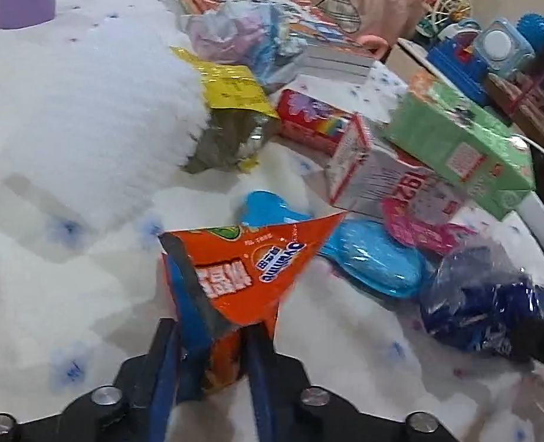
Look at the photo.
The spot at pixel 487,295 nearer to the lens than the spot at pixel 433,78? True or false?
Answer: true
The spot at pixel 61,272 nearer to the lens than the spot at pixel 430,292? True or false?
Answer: true
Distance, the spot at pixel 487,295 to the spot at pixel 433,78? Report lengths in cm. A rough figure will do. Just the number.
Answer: 12
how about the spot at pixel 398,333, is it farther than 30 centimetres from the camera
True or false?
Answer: false
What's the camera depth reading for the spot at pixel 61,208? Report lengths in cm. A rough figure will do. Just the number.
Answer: 14
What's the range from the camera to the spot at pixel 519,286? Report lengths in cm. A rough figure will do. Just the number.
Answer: 14
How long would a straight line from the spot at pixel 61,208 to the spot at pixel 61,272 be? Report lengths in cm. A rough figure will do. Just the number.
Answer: 3
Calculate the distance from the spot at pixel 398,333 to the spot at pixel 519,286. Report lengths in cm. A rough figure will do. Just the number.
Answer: 7
